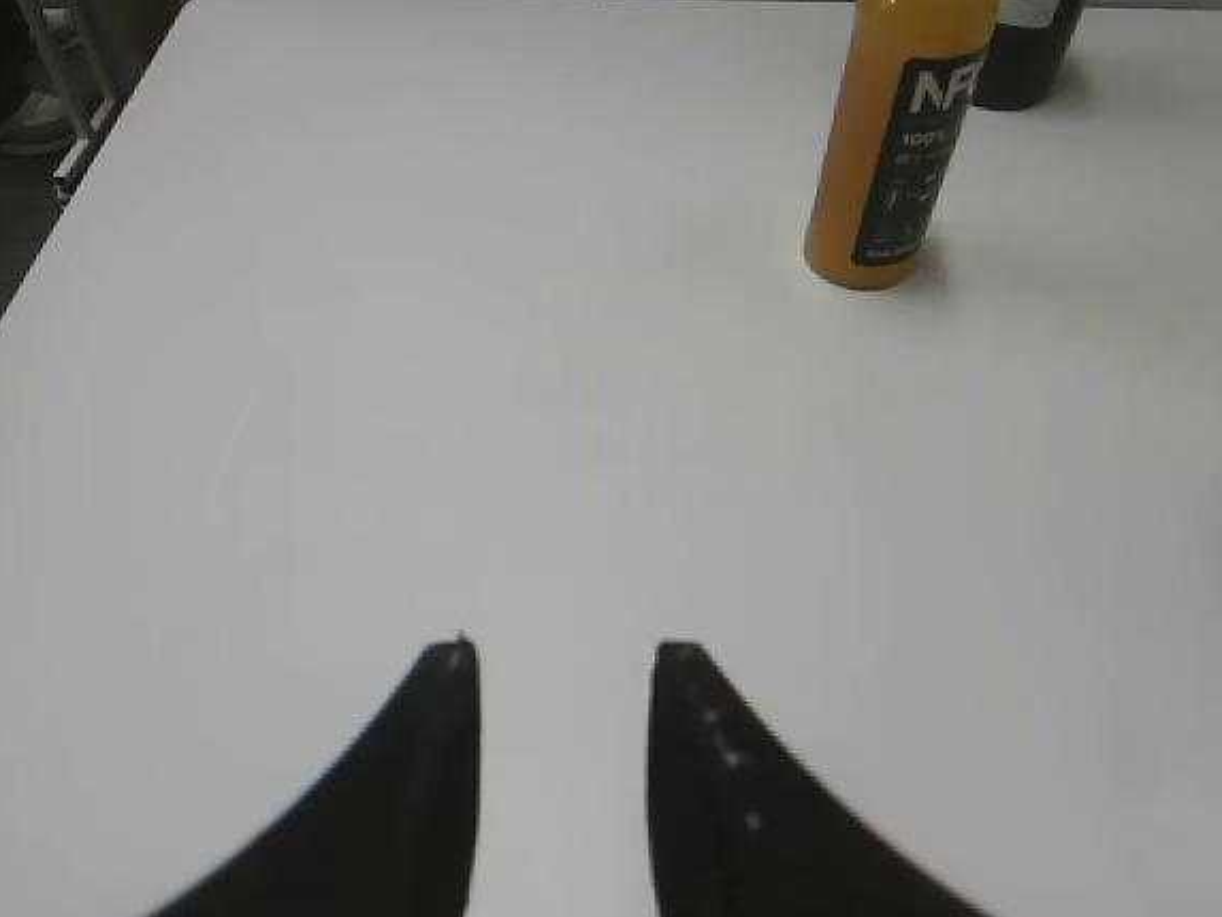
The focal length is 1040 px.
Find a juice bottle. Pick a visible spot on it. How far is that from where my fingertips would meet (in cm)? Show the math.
Where the fingertips would meet: at (565, 726), depth ≈ 12.0 cm
Juice bottle: at (926, 13), depth ≈ 40.7 cm
Ahead = object depth - fingertip depth = 40.7 - 12.0 = 28.7 cm
Right of the fingertips ≈ 14.4 cm
Down from the fingertips ≈ -19.8 cm
Straight-line distance = sqrt(ahead^2 + right^2 + down^2) = sqrt(28.7^2 + 14.4^2 + (-19.8)^2) = 37.7 cm
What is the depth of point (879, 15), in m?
0.418
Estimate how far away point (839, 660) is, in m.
0.374
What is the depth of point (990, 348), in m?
0.474
